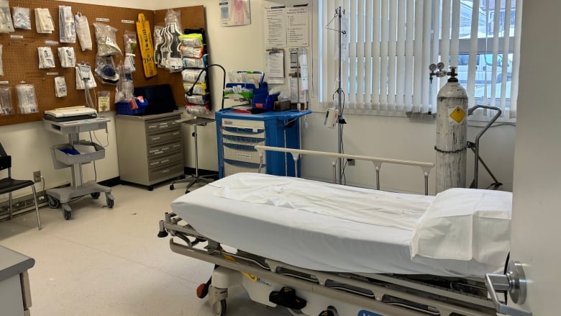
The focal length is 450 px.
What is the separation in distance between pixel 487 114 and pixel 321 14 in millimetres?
1860

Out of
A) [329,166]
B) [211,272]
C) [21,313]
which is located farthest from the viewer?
[329,166]

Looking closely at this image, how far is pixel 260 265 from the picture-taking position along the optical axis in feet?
8.23

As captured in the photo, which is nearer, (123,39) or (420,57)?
(420,57)

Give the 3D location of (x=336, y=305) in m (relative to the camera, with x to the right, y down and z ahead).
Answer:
(0.29, 0.75, 2.33)

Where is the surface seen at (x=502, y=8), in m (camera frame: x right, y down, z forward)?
(1.75, -1.17, 3.59)

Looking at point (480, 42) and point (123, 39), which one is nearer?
point (480, 42)

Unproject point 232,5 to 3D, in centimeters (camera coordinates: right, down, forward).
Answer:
(-54, -172, 513)

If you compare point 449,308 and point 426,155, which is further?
point 426,155

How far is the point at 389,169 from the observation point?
14.6 feet

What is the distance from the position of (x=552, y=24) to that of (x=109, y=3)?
5.34m

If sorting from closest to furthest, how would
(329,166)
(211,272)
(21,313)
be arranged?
(21,313) → (211,272) → (329,166)

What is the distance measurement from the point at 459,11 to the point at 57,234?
403 centimetres

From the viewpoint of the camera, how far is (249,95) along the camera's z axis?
15.9 ft

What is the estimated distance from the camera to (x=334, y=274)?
7.40 ft

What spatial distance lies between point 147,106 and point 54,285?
267 cm

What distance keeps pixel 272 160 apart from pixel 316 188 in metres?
1.59

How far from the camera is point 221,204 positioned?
2607mm

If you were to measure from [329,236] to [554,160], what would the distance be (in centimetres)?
152

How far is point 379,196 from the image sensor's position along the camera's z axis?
8.91 ft

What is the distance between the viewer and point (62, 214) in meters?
4.66

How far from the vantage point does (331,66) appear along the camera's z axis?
459 cm

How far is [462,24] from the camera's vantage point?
3820 mm
